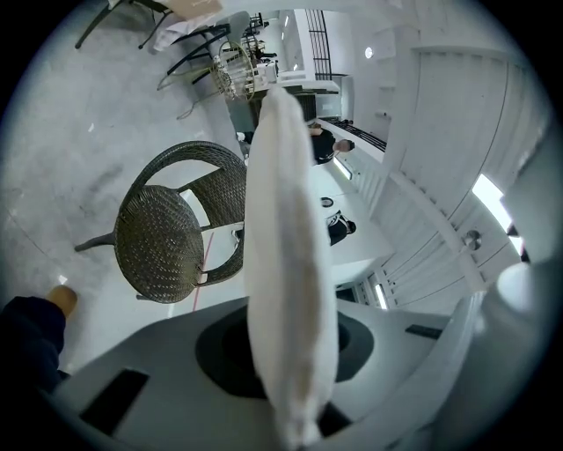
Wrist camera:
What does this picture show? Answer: A fisheye view, turned on its side, of a bright room with a dark woven chair, a long pale object close to the camera, and people in the background.
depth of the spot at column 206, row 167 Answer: 117 cm
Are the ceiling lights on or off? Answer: They are on.
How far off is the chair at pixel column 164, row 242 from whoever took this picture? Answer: 33 cm
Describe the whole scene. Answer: A wide-angle camera looks sideways into a bright room with a grey floor and a white ceiling with lights. A long whitish object fills the middle of the view, with a dark woven chair beside it. People in dark tops are in the background, and someone's leg and brown shoe show at the left edge.
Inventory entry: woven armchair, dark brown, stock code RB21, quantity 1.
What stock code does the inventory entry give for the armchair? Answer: RB21
